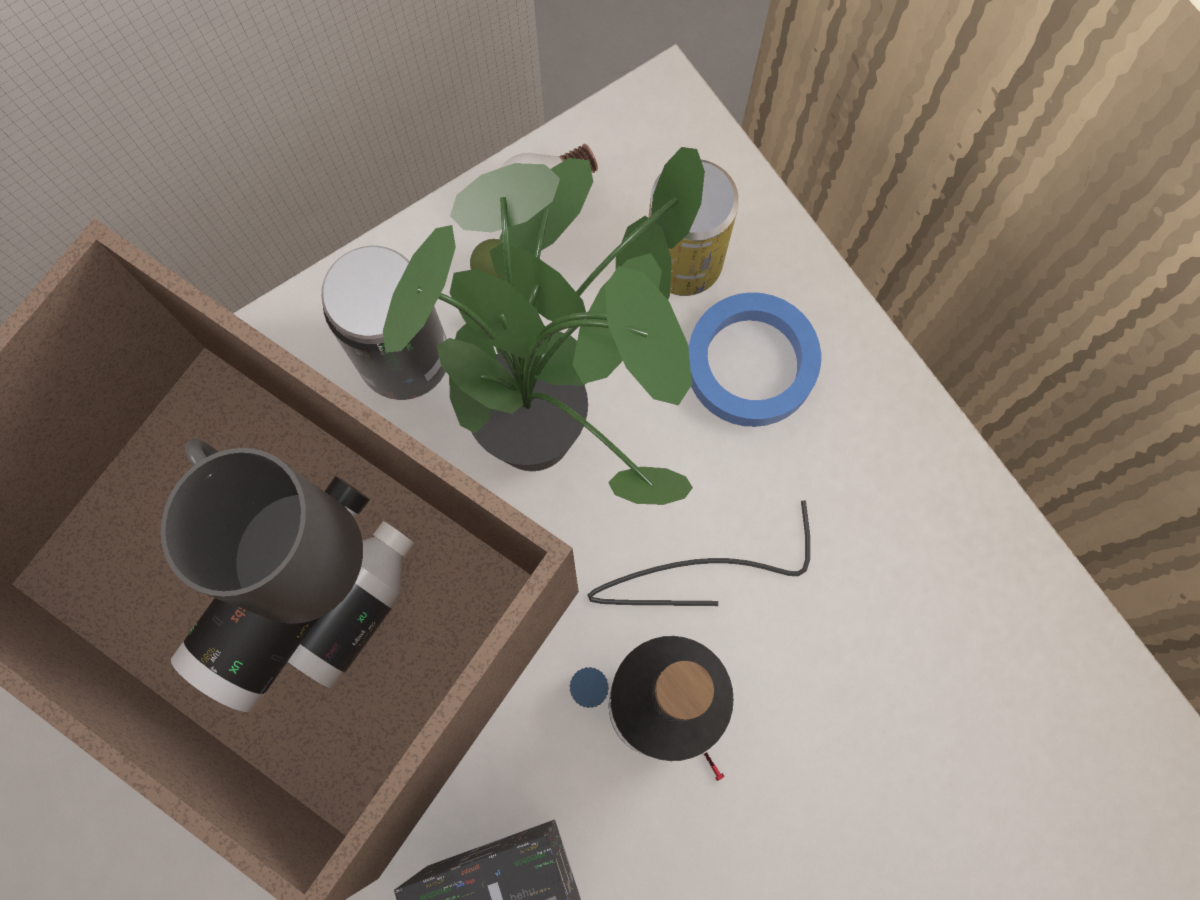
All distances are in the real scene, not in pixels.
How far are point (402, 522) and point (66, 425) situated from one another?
0.841ft

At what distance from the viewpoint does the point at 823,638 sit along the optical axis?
36.37 inches

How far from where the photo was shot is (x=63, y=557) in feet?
3.070

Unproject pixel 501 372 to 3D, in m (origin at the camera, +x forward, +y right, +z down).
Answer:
(0.836, -0.070, -0.055)

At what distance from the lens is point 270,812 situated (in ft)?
2.619

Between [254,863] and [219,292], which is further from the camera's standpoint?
[219,292]

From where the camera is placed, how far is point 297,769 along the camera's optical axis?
35.33 inches

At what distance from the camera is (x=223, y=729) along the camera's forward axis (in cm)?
90.4

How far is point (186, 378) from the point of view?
97.1 cm

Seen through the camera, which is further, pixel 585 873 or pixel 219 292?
pixel 219 292

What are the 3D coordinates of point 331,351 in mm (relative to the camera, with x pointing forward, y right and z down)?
(980, -222, -82)

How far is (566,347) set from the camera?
2.699ft

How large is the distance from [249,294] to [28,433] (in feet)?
2.483

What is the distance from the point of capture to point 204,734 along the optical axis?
34.94 inches

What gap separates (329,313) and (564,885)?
41.5 centimetres

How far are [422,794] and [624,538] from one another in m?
0.257

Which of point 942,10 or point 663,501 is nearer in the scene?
point 663,501

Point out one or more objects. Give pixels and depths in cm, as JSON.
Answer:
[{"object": "jar", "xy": [363, 318], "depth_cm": 82.8}]
